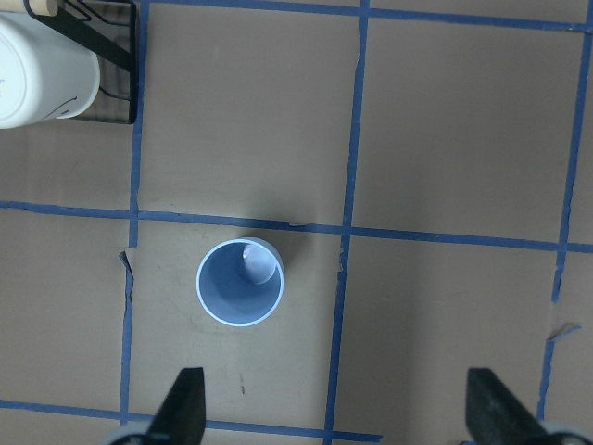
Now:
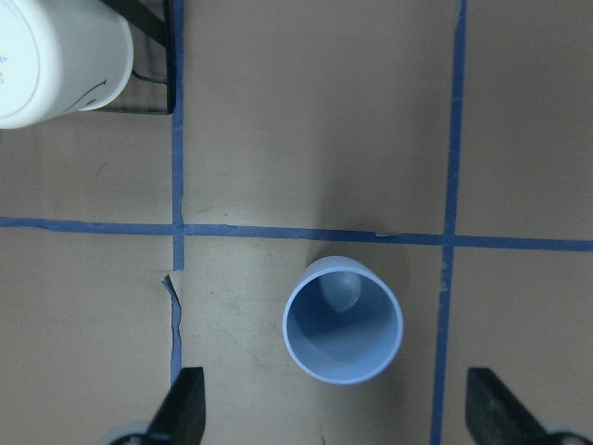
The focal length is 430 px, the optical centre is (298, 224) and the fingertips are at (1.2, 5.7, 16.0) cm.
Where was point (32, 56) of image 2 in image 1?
[22, 79]
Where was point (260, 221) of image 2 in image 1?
[199, 210]
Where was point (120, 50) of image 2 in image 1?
[89, 75]
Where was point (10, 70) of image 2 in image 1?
[6, 88]
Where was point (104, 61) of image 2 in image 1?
[75, 83]
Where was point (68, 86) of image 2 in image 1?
[46, 100]
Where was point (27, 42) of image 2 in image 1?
[18, 69]
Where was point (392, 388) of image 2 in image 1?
[299, 348]
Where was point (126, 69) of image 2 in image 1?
[94, 89]
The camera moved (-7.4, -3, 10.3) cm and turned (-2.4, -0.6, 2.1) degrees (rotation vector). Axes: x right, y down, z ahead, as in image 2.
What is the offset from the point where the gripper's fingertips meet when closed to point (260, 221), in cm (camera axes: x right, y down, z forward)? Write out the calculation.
Match in image 1: (199, 210)
Lens distortion: small
Corrected for the turn = (199, 210) rotated by (2.4, 0.6, -2.1) degrees = (203, 196)
Disparity in x = 203 - 260 = -57 px
Pixels from centre = 203 - 298 = -95 px
Depth = (focal length * move right - pixels from centre * move ahead) / disparity = (430 * (-7.4) - (-95) * 10.3) / (-57) = (-3182 - (-978.5)) / (-57) = -2203.5 / (-57) = 38.7 cm
Right of the camera = (x - centre x) * depth / focal length = (260 - 298) * 38.7 / 430 = -3.4 cm
Down from the camera = (y - centre y) * depth / focal length = (221 - 224) * 38.7 / 430 = -0.3 cm
Offset = (right, down, depth) - fingertips = (-3.4, -0.3, 38.7) - (1.2, 5.7, 16.0) = (-4.6, -6.0, 22.7) cm
Is that point where the fingertips would close? no
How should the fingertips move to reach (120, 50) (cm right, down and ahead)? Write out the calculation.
Match in image 1: (89, 75)
Lens distortion: small
Corrected for the turn = (89, 75) rotated by (2.4, 0.6, -2.1) degrees = (86, 63)
Disparity in x = 86 - 120 = -34 px
Pixels from centre = 86 - 298 = -212 px
Depth = (focal length * move right - pixels from centre * move ahead) / disparity = (430 * (-7.4) - (-212) * 10.3) / (-34) = (-3182 - (-2183.6)) / (-34) = -998.4 / (-34) = 29.4 cm
Right of the camera = (x - centre x) * depth / focal length = (120 - 298) * 29.4 / 430 = -12.2 cm
Down from the camera = (y - centre y) * depth / focal length = (50 - 224) * 29.4 / 430 = -11.9 cm
Offset = (right, down, depth) - fingertips = (-12.2, -11.9, 29.4) - (1.2, 5.7, 16.0) = (-13.4, -17.6, 13.4) cm
Is that point where the fingertips would close? no
